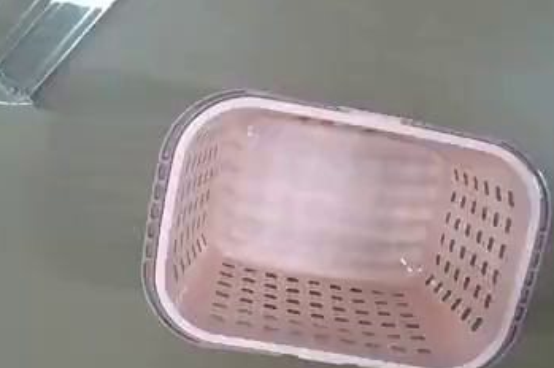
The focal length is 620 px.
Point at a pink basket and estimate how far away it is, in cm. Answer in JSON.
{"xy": [321, 233], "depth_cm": 64.0}
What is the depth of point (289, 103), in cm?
44.8
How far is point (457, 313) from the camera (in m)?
0.552
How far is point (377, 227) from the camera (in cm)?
64.2
